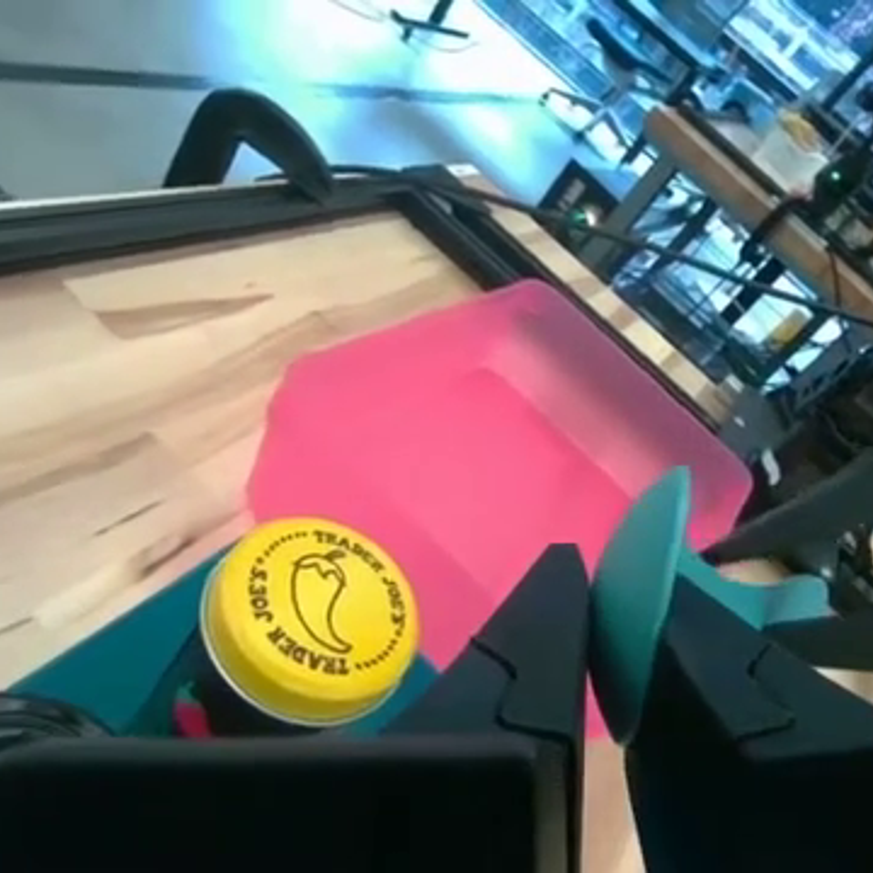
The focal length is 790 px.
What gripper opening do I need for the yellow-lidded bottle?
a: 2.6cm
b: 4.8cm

b

